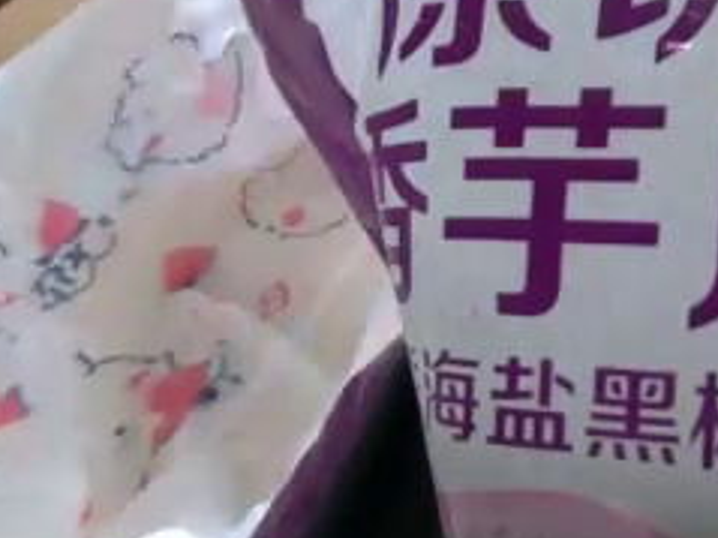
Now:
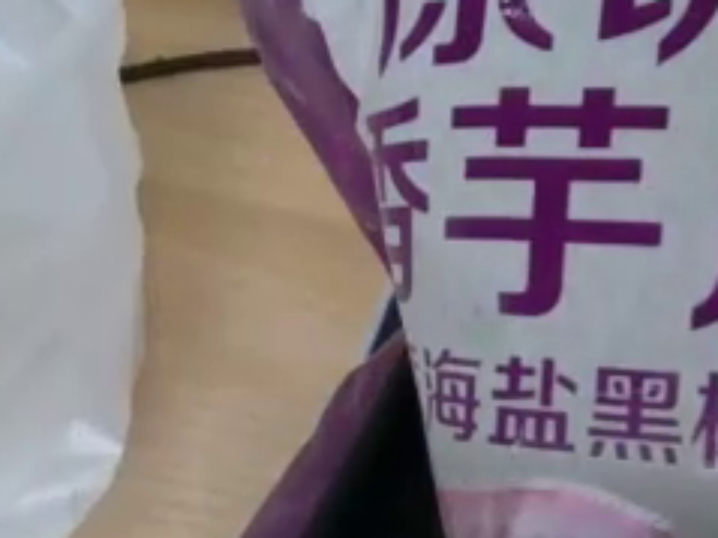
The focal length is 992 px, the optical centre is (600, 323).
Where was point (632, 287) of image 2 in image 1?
moved
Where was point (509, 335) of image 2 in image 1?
moved
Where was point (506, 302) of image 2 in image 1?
moved
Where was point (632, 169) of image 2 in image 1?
moved
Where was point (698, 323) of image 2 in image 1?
moved
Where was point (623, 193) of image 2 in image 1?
moved
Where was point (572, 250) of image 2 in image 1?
moved
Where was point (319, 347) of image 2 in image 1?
out of view
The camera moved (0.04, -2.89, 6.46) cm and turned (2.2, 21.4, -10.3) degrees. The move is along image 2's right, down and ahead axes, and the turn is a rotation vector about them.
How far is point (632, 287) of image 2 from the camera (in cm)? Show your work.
In image 1: it moved, so can't triangulate
Depth by eye ≈ 6.9 cm
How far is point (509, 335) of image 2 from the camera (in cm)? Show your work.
In image 1: it moved, so can't triangulate
Depth by eye ≈ 7.2 cm
